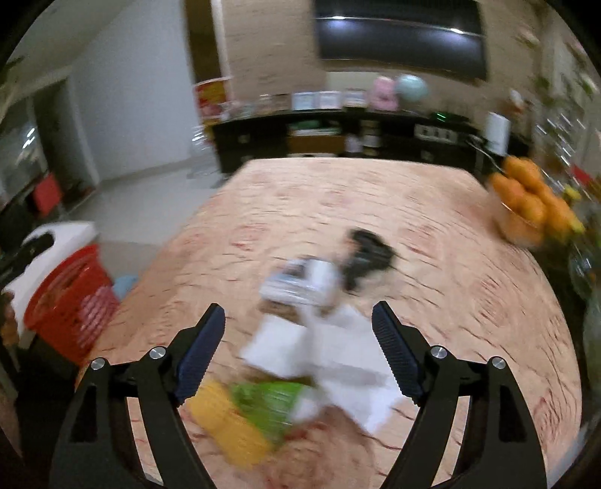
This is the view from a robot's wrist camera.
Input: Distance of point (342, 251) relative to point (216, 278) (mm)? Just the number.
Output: 173
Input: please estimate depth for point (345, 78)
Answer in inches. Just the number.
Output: 51.1
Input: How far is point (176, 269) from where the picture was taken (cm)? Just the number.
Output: 31.4
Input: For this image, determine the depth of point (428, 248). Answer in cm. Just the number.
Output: 29.7
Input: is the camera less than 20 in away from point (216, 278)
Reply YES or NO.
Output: YES.
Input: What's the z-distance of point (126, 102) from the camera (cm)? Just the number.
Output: 165.8
